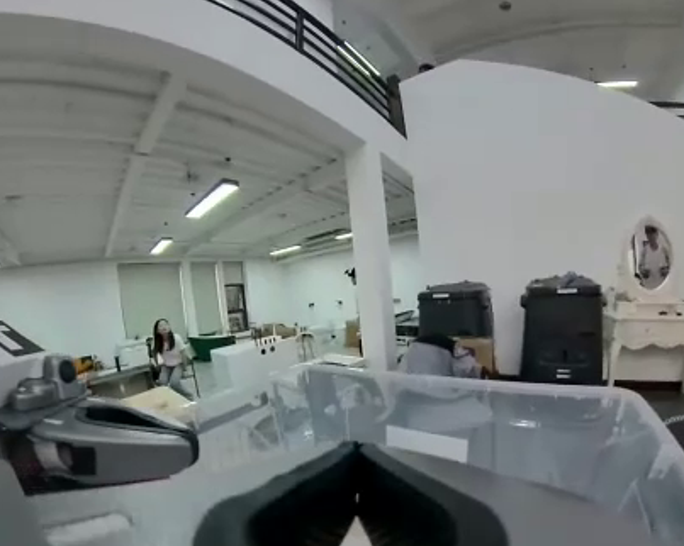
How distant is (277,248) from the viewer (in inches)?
212.32

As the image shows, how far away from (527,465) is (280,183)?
3581mm

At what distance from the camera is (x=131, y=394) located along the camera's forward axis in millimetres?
2376

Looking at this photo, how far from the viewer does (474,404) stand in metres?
0.327

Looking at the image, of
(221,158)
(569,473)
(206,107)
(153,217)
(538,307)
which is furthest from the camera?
(153,217)

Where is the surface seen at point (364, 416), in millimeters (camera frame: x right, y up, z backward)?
(41, -277, -444)

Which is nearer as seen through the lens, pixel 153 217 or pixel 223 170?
pixel 223 170

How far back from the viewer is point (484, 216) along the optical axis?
7.629ft

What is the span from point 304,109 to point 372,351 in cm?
191.3

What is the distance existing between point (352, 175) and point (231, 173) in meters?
1.516

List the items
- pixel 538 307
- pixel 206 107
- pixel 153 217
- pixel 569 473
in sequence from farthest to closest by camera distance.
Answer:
pixel 153 217
pixel 206 107
pixel 538 307
pixel 569 473

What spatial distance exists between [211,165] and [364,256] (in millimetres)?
1933

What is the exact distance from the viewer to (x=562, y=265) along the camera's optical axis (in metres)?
1.866

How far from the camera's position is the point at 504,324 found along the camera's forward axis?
85.01 inches

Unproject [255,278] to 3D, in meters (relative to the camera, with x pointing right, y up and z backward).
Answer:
(-1.923, -0.101, -5.580)

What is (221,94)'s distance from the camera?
5.384ft

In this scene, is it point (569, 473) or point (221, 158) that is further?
point (221, 158)

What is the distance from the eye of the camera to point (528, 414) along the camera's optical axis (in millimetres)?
274

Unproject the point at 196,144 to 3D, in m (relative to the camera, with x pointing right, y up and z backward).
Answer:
(-1.348, 1.223, -2.160)

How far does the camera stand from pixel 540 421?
0.857ft

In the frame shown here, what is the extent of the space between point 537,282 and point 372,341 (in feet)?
4.560

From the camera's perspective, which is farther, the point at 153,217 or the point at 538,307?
the point at 153,217

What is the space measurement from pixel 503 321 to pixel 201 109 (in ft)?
10.457
